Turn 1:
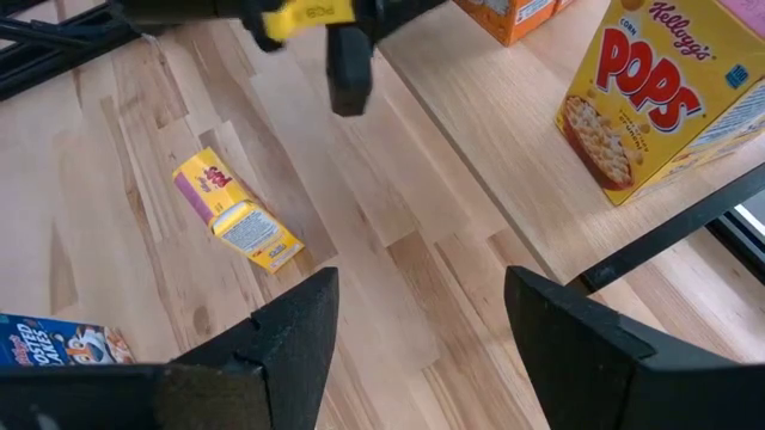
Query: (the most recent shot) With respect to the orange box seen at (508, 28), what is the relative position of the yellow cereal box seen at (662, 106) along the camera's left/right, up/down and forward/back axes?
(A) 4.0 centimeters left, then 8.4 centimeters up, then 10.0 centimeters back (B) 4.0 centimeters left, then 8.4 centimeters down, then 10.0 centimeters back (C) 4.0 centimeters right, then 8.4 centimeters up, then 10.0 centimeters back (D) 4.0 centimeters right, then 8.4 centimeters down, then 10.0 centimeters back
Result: D
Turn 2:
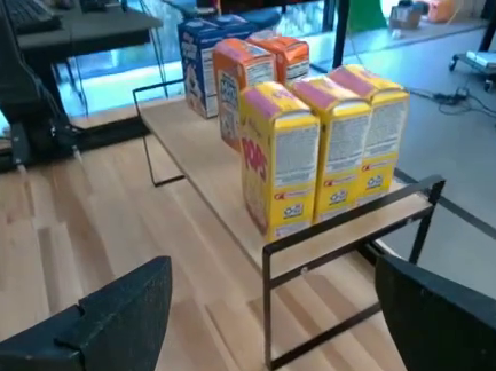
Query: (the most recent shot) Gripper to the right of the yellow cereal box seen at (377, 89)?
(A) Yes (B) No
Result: B
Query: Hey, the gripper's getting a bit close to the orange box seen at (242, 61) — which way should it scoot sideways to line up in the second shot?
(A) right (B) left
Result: B
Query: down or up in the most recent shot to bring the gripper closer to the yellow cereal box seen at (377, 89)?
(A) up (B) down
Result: A
